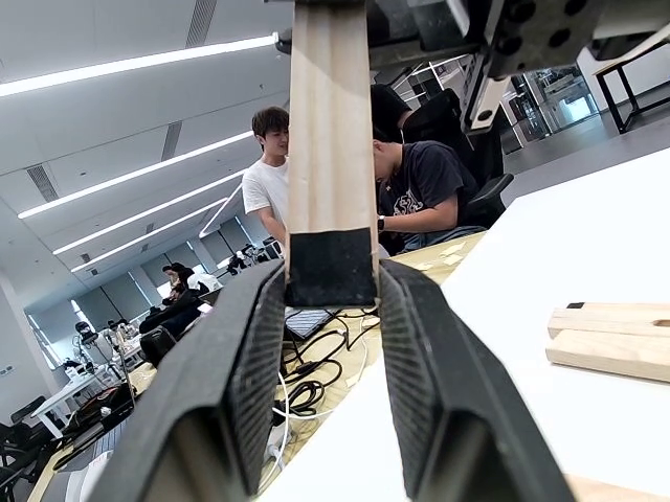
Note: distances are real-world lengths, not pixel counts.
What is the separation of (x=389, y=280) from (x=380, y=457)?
1.146 ft

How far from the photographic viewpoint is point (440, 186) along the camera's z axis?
1206mm

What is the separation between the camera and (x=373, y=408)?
0.444 meters

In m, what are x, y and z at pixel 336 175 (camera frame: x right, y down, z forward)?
(0.001, -0.030, 0.109)

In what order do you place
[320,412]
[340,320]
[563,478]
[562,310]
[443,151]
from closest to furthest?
[563,478], [562,310], [320,412], [340,320], [443,151]

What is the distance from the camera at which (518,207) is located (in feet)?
2.900

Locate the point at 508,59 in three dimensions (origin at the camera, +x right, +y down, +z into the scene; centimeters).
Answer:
(7.5, -8.7, 13.6)

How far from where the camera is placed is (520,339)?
1.322 ft

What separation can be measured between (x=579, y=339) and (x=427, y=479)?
36.2 centimetres

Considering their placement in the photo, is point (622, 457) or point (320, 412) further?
point (320, 412)

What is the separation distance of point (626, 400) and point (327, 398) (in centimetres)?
40.5

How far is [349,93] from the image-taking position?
0.379ft

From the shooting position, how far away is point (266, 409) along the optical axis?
0.236ft

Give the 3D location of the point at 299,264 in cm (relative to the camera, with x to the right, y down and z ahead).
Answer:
(-1.1, 0.1, 10.3)

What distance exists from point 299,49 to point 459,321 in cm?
11.5

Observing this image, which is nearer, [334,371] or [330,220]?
[330,220]

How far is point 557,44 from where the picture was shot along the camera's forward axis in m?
0.132

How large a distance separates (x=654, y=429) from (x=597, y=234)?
0.392 m

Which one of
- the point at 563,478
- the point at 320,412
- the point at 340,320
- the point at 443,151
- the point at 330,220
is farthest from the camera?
the point at 443,151

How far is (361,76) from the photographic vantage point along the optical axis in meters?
0.117

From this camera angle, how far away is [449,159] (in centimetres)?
120.3

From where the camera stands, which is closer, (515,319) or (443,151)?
(515,319)

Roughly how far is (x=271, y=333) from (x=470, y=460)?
0.048m
